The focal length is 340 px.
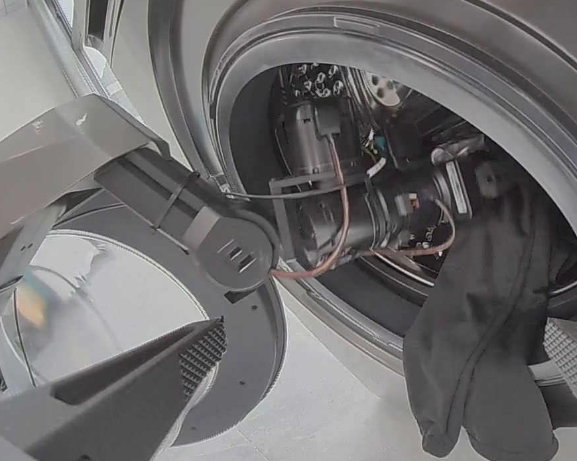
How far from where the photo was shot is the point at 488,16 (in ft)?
0.259

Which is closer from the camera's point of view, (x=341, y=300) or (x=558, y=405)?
(x=558, y=405)

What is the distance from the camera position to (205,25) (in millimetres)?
192

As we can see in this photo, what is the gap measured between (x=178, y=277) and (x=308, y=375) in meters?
0.574

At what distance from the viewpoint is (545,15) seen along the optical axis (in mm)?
66

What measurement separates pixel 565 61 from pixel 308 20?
10.4cm

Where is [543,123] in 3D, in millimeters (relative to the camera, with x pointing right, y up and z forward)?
(84, 33, 90)

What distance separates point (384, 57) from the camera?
114 mm

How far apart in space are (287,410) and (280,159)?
67.4cm

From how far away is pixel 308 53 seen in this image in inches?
5.53

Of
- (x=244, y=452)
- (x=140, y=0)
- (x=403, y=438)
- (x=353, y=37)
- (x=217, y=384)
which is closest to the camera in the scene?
(x=353, y=37)

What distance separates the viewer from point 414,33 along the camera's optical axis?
100 mm

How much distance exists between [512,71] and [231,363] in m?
0.438

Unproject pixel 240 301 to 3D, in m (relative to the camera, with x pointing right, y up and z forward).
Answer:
(-0.054, -0.079, 0.399)

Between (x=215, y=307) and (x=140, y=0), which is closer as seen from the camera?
(x=140, y=0)

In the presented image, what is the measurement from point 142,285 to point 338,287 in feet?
0.695

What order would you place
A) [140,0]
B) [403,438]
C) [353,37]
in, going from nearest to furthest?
[353,37] < [140,0] < [403,438]

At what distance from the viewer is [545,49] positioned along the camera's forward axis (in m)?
0.073

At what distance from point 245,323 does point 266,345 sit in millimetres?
41

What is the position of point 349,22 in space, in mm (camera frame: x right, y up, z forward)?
(21, 79, 115)

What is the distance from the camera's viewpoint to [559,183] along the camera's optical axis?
0.326 ft

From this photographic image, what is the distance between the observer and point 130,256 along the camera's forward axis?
1.232 ft

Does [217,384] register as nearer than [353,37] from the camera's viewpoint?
No
